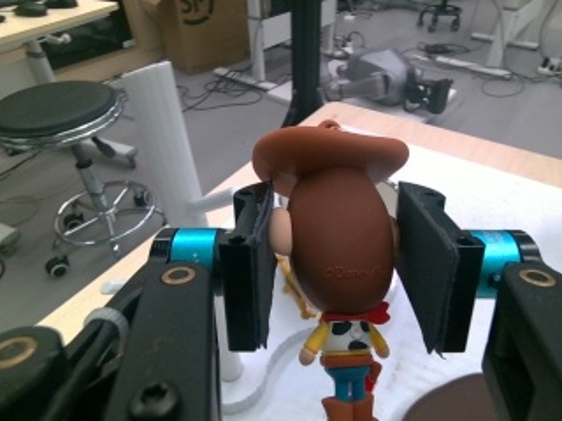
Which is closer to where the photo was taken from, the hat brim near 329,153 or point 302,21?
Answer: the hat brim near 329,153
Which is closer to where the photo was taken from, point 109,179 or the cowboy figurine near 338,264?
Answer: the cowboy figurine near 338,264
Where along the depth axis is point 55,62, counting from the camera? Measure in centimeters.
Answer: roughly 212.3 centimeters
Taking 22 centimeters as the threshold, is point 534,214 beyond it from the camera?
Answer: yep
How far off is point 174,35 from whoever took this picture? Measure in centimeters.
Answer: roughly 225.1 centimeters
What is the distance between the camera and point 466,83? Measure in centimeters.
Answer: roughly 228.3 centimeters
